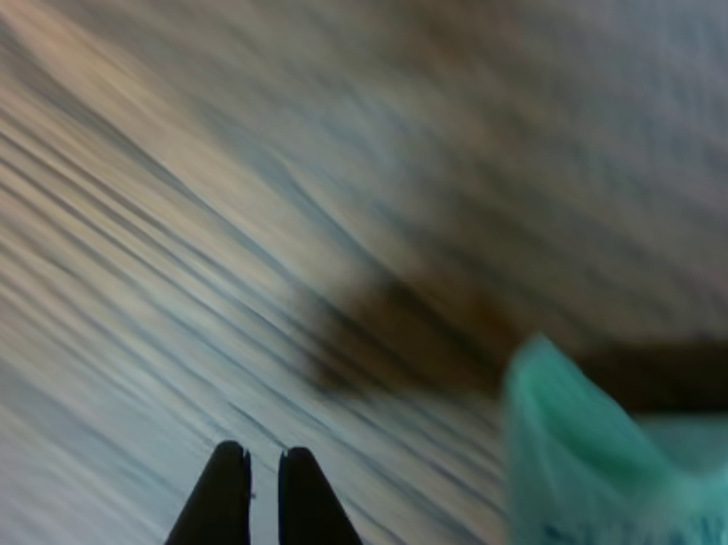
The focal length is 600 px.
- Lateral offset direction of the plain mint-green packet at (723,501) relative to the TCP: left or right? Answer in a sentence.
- For alignment with the plain mint-green packet at (723,501), the direction of travel is right.
